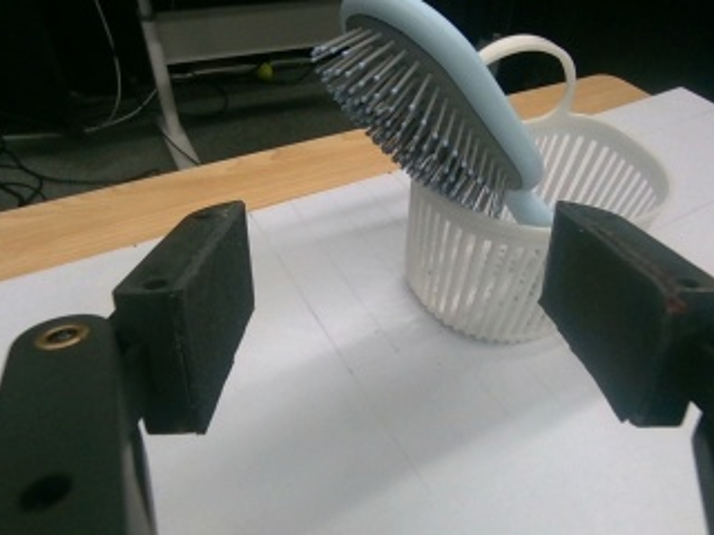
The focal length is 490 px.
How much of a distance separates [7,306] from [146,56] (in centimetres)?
142.7

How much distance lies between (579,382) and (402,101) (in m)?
0.189

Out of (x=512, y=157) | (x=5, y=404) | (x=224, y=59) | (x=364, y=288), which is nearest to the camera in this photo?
(x=5, y=404)

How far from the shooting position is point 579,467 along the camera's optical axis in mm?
234

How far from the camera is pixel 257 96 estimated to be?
1869mm

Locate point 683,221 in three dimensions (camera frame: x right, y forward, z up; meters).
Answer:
(0.263, 0.377, 0.037)

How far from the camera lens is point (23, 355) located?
0.069m

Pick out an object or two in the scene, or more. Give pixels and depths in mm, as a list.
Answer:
- basket (483, 277): 243 mm

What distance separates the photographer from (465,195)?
21.2cm

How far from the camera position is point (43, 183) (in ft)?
4.680

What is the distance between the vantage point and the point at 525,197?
223 millimetres

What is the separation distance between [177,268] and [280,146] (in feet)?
5.340

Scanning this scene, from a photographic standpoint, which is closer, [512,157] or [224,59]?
[512,157]

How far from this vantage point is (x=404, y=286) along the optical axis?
0.312 meters

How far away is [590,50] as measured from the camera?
44.55 inches

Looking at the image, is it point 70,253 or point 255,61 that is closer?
point 70,253

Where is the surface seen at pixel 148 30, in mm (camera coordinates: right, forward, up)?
(-577, 1358, 659)

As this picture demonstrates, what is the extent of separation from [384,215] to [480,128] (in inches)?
6.98
